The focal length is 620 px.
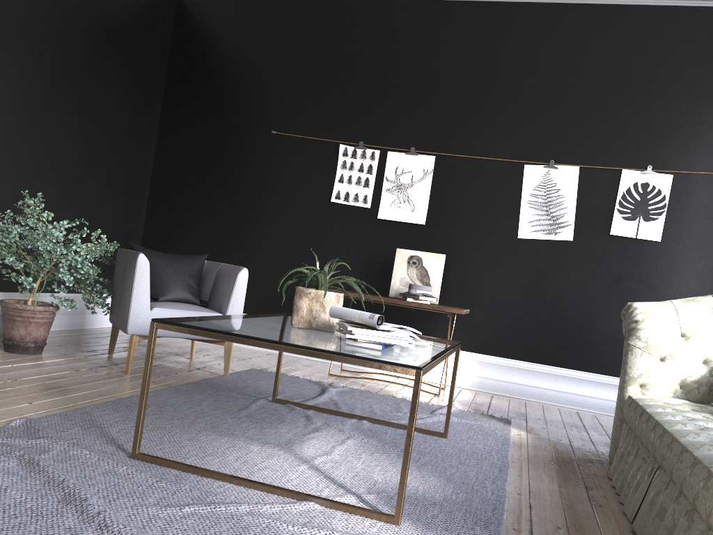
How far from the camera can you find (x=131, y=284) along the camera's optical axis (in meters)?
4.04

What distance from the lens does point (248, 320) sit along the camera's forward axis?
297 centimetres

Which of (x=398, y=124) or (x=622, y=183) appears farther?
(x=398, y=124)

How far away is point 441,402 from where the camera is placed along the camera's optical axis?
15.3 ft

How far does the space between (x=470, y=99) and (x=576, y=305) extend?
2.09 meters

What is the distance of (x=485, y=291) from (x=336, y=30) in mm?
2907

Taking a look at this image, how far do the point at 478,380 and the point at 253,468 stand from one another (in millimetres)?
3350

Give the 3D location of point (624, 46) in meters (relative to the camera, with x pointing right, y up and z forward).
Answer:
(2.32, 2.02, 5.33)

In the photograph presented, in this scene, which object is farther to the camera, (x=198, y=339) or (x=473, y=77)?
(x=473, y=77)

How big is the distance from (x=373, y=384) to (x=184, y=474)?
9.25 feet

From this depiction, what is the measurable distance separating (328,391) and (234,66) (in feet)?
12.2

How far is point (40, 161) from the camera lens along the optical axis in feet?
16.5

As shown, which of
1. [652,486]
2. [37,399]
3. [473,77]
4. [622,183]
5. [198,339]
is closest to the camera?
[652,486]

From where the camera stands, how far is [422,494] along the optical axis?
2.52 metres

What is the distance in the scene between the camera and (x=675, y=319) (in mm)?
3499

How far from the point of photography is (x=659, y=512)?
226cm

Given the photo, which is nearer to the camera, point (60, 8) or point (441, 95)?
point (60, 8)

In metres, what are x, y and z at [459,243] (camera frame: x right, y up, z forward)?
(0.94, 0.33, 5.64)

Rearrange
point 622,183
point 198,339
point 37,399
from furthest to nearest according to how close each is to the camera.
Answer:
1. point 622,183
2. point 198,339
3. point 37,399

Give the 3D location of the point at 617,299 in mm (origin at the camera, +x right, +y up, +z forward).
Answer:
(2235, -165, 5278)

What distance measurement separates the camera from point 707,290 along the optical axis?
16.7 feet

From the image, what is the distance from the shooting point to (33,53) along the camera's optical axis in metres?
4.81

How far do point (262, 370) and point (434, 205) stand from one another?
2.18 metres
